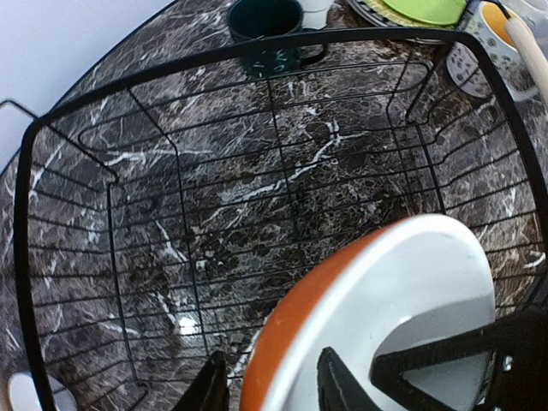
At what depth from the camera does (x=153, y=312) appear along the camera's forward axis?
31.7cm

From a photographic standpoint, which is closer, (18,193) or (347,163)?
(18,193)

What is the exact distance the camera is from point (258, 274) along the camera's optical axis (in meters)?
0.315

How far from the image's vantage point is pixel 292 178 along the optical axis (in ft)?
1.088

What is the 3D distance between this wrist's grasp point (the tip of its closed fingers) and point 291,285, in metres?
0.221

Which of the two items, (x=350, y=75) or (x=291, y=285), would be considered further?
(x=350, y=75)

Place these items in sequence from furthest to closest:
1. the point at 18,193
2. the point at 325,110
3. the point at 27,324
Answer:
1. the point at 325,110
2. the point at 18,193
3. the point at 27,324

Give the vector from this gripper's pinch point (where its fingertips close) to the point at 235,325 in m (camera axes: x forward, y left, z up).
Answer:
(0.214, 0.036, -0.078)

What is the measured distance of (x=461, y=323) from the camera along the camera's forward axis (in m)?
0.134

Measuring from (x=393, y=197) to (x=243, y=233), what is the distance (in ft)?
0.577

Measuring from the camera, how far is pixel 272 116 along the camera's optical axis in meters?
0.348

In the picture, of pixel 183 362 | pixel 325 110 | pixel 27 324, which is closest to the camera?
pixel 27 324

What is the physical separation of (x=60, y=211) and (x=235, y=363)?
0.317m

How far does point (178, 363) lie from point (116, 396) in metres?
0.118

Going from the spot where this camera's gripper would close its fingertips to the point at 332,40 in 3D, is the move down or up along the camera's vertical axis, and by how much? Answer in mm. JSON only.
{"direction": "up", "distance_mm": 182}

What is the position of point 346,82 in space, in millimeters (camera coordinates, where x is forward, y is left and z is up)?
(349, -104, 161)

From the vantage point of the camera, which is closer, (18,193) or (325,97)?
(18,193)

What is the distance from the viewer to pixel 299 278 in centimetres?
31.0

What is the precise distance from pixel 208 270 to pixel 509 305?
15.19 inches

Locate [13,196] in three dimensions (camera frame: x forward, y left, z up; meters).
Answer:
(0.369, 0.430, 0.017)

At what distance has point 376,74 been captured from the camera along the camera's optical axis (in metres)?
0.348

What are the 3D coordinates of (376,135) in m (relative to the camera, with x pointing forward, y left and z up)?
(0.333, -0.133, 0.086)

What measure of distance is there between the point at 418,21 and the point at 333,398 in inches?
17.21

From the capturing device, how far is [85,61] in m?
0.402

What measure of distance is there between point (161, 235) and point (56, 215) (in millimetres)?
182

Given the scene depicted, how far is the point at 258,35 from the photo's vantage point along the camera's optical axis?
13.23 inches

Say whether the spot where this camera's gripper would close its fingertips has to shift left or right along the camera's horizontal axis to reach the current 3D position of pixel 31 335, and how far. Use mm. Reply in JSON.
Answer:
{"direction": "left", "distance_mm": 197}
